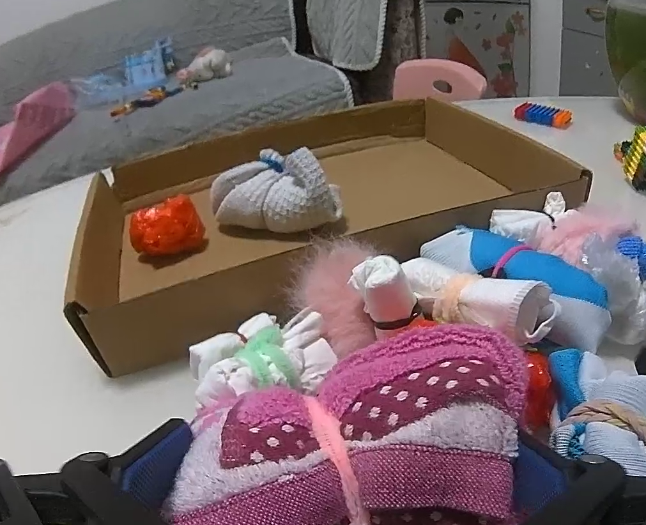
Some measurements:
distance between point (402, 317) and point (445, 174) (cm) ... 24
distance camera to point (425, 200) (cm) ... 36
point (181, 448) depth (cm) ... 11
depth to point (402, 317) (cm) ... 20
